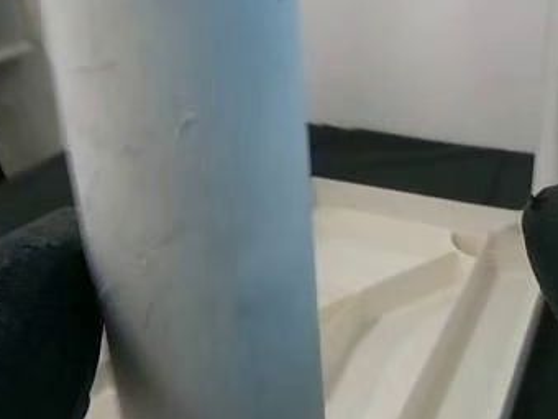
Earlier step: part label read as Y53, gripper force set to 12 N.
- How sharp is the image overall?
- The image is rather soft and slightly blurry.
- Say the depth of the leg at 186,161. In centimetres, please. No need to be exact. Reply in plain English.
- Estimated at 7 centimetres.
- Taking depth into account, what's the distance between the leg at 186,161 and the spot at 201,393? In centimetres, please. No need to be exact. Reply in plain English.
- I get 3 centimetres.
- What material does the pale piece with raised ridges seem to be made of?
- Plastic, by the look of it
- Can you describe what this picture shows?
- A pale cylindrical object stands close to the camera between dark gripper fingers, with an off-white ridged piece behind it on a dark surface.
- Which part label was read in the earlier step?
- Y53
